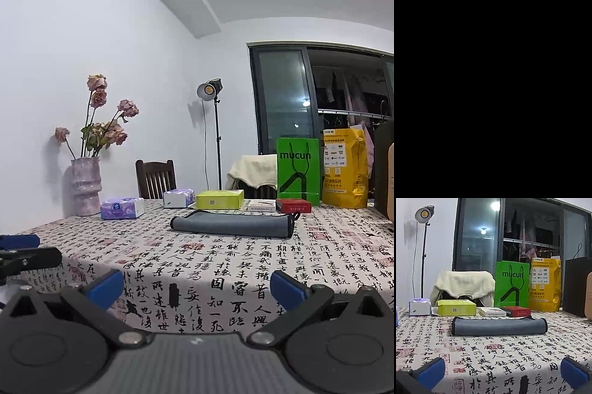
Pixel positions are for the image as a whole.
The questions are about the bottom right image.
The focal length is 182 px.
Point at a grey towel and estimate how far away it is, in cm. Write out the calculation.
Position in the image: (499, 326)
Endpoints: (451, 326), (547, 325)
Apparent size = √((547 − 451)² + (326 − 325)²) = 96 px
Actual size ≈ 29.4 cm
Distance from the camera = focal length × actual size / apparent size = 182 × 29.4 / 96 = 55.7 cm
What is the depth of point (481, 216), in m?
2.304
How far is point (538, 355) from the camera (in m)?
0.393
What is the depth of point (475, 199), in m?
2.212
